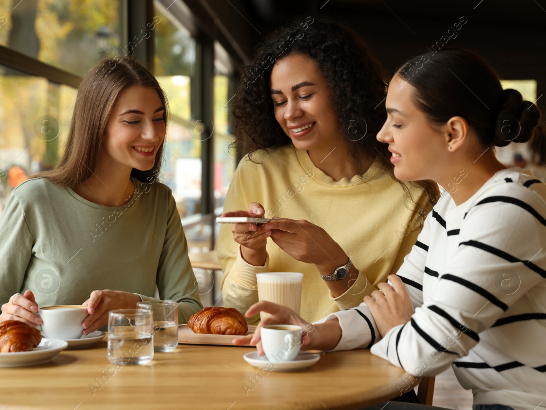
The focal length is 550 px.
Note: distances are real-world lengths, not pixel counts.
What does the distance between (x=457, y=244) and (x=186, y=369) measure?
66 centimetres

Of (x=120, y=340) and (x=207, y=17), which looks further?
(x=207, y=17)

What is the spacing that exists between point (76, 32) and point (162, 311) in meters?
2.28

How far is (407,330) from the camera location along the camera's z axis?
1.11 metres

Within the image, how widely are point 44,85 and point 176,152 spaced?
233 centimetres

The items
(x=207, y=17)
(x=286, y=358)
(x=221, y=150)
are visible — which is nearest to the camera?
(x=286, y=358)

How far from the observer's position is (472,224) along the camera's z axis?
1.14 meters

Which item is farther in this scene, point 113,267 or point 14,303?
point 113,267

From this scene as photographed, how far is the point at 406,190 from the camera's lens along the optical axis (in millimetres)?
1858

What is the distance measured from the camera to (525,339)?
3.76 feet

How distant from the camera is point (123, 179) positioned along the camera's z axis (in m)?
1.83

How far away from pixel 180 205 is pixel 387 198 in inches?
134

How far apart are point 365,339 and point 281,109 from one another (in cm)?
90

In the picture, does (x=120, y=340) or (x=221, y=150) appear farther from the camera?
(x=221, y=150)

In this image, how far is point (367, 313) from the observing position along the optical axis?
4.37 feet

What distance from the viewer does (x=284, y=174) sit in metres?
2.00

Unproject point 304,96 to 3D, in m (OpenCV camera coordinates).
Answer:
(0.10, -0.36, 1.85)

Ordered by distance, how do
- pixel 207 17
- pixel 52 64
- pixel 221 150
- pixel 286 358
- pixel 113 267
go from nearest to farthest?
pixel 286 358 < pixel 113 267 < pixel 52 64 < pixel 207 17 < pixel 221 150

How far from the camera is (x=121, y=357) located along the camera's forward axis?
108cm

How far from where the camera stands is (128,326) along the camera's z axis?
1062mm

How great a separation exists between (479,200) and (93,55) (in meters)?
2.65

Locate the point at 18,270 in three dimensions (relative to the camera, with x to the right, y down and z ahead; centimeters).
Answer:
(-72, 19, 157)

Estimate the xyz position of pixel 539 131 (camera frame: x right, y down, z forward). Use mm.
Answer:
(710, -195, 1467)
